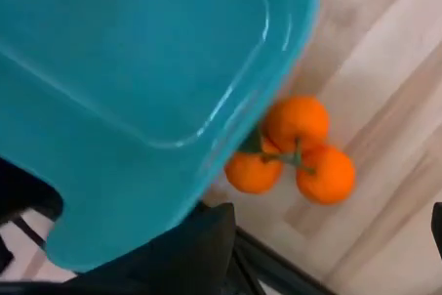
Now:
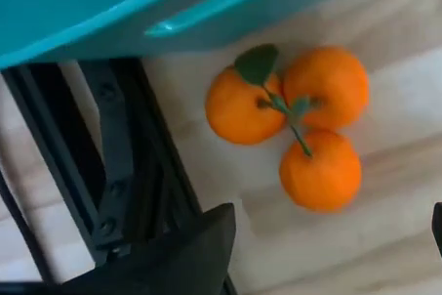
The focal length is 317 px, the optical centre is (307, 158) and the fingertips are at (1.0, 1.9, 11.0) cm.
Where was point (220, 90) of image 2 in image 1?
[236, 166]
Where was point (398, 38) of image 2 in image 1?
[322, 62]
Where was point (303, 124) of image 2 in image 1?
[297, 154]
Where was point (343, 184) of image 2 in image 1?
[344, 175]
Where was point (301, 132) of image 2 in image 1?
[299, 161]
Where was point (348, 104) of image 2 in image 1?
[318, 129]
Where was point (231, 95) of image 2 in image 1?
[245, 165]
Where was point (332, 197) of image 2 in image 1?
[342, 188]
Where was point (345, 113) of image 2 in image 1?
[320, 135]
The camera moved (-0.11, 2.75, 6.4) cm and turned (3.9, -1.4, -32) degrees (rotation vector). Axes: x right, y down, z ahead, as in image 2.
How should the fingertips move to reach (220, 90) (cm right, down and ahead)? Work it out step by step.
In image 1: (236, 166)
Lens distortion: small
Without the rotation = (236, 166) rotated by (-3.9, 1.4, 32) degrees = (244, 150)
Parallax in y = 150 - 90 = 60 px
Pixels from centre = 150 - 158 = -8 px
Depth = (focal length * move down - pixels from centre * move ahead) / parallax = (317 * 2.75 - (-8) * 6.4) / 60 = (871.75 - (-51.2)) / 60 = 922.95 / 60 = 15.4 cm
Right of the camera = (x - centre x) * depth / focal length = (220 - 307) * 15.4 / 317 = -4.2 cm
Down from the camera = (y - centre y) * depth / focal length = (90 - 158) * 15.4 / 317 = -3.3 cm
Offset = (right, down, depth) - fingertips = (-4.2, -3.3, 15.4) - (1.0, 1.9, 11.0) = (-5.2, -5.2, 4.4) cm
Between the fingers? no
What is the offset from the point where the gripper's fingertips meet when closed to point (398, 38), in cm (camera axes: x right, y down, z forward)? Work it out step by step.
In image 1: (322, 62)
Lens distortion: small
Without the rotation = (322, 62) rotated by (-3.9, 1.4, 32) degrees = (371, 108)
Parallax in y = 108 - 38 = 70 px
Pixels from centre = 108 - 158 = -50 px
Depth = (focal length * move down - pixels from centre * move ahead) / parallax = (317 * 2.75 - (-50) * 6.4) / 70 = (871.75 - (-320)) / 70 = 1191.75 / 70 = 17.0 cm
Right of the camera = (x - centre x) * depth / focal length = (398 - 307) * 17.0 / 317 = 4.9 cm
Down from the camera = (y - centre y) * depth / focal length = (38 - 158) * 17.0 / 317 = -6.4 cm
Offset = (right, down, depth) - fingertips = (4.9, -6.4, 17.0) - (1.0, 1.9, 11.0) = (3.9, -8.3, 6.0) cm
Between the fingers? no
